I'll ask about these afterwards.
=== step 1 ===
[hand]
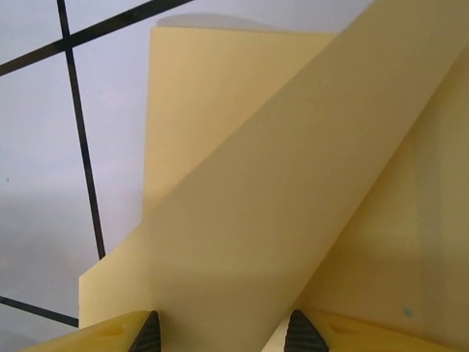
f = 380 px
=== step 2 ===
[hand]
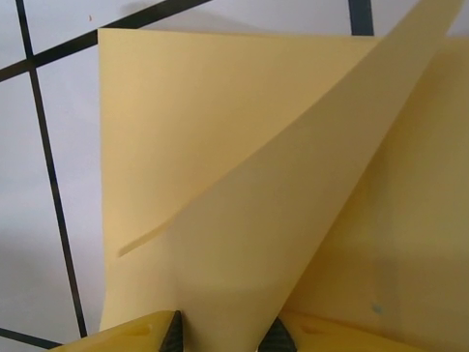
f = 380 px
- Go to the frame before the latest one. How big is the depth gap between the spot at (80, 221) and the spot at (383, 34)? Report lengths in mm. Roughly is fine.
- 65 millimeters
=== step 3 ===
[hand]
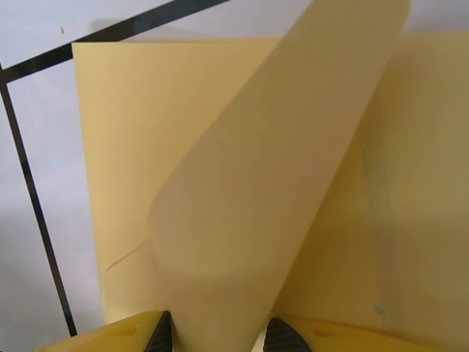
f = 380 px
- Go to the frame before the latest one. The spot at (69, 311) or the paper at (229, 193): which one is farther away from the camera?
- the spot at (69, 311)
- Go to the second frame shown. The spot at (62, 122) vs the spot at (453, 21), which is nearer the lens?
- the spot at (453, 21)
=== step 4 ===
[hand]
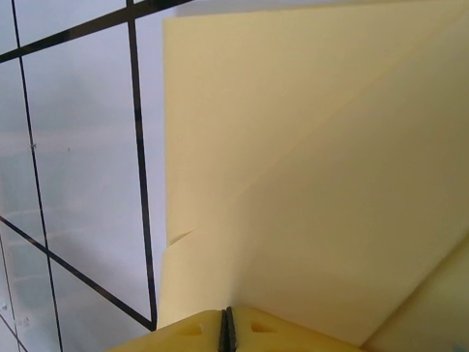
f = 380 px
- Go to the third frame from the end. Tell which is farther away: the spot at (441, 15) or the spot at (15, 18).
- the spot at (15, 18)
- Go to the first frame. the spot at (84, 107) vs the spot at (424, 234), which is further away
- the spot at (84, 107)
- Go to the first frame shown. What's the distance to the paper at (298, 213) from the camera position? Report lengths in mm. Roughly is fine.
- 78 millimeters
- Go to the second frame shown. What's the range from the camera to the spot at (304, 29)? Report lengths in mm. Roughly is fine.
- 77 millimeters
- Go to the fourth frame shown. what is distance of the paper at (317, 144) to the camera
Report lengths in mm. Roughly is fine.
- 72 millimeters
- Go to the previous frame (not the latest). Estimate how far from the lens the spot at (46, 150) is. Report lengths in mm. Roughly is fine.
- 106 millimeters
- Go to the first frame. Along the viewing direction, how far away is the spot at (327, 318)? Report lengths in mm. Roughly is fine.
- 81 millimeters
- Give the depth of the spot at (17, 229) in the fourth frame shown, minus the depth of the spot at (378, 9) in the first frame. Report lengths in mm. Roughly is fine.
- 162 millimeters
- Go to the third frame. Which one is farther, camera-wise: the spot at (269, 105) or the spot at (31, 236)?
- the spot at (31, 236)
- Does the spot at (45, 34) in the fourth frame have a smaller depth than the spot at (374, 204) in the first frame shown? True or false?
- false
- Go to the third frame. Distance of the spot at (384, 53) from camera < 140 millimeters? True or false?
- true
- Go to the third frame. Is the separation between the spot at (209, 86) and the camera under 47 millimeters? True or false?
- false
